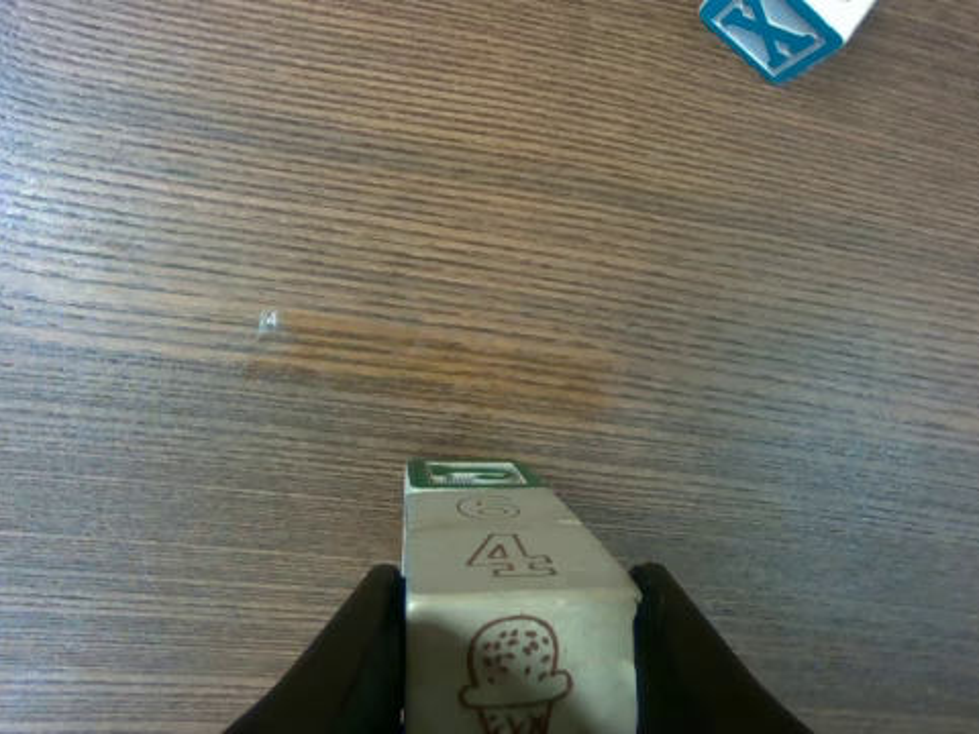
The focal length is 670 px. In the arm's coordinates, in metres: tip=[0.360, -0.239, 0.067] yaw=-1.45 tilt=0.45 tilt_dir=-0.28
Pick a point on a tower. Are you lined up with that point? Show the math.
Tower: at (504, 633)
Spot straight below the gripper: (514, 602)
Offset right in the image ≈ -0.003 m
Offset up in the image ≈ 0.001 m
Image right, in the arm's axes = (cos(yaw), sin(yaw)) = (cos(-1.45), sin(-1.45)) = (0.121, -0.993)
Image up, in the arm's axes = (-sin(yaw), cos(yaw)) = (0.993, 0.121)
Move = offset right × image right + offset up × image up = -0.003 × (0.121, -0.993) + 0.001 × (0.993, 0.121) = (0.001, 0.003) m
Target = tip + move = (0.360, -0.239) + (0.001, 0.003) = (0.361, -0.236) m
Length of the move = √(0.001² + 0.003²) = 0.003 m
Lined up (within 0.02 m)? 0.003 < 0.02, so yes
